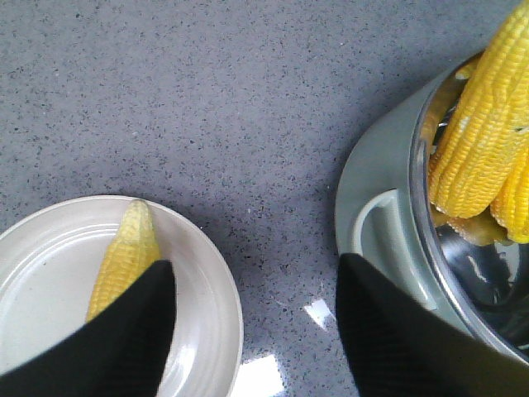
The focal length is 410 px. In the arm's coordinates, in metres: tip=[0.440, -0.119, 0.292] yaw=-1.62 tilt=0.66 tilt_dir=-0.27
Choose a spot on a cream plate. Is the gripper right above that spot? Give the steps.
Cream plate: at (52, 252)
Going straight down, the gripper lands at: (201, 290)
Error right in the picture ~ -0.113 m
Error up in the picture ~ 0.027 m
Picture right, in the arm's axes = (cos(yaw), sin(yaw)) = (cos(-1.62), sin(-1.62)) = (-0.049, -0.999)
Picture up, in the arm's axes = (-sin(yaw), cos(yaw)) = (0.999, -0.049)
Move = error right * picture right + error up * picture up = -0.113 * (-0.049, -0.999) + 0.027 * (0.999, -0.049) = (0.033, 0.112) m
New position = tip + move = (0.440, -0.119) + (0.033, 0.112) = (0.473, -0.007) m
Distance to move = sqrt(0.033**2 + 0.112**2) = 0.117 m
Lined up (within 0.02 m)? 0.117 >= 0.02, so no
